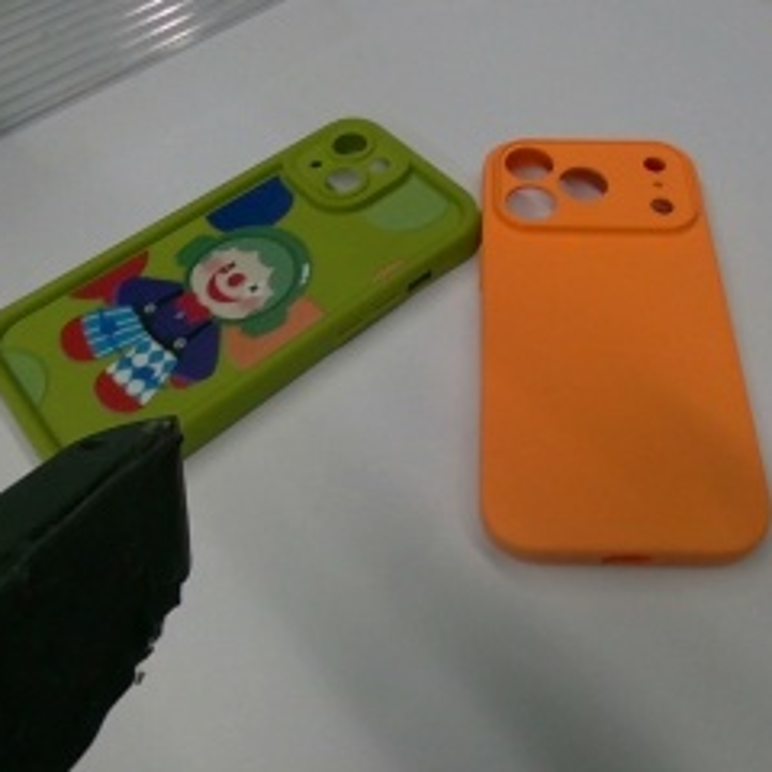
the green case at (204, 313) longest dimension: 14.9 centimetres
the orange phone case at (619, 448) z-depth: 18.6 centimetres
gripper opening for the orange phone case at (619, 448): 7.3 centimetres
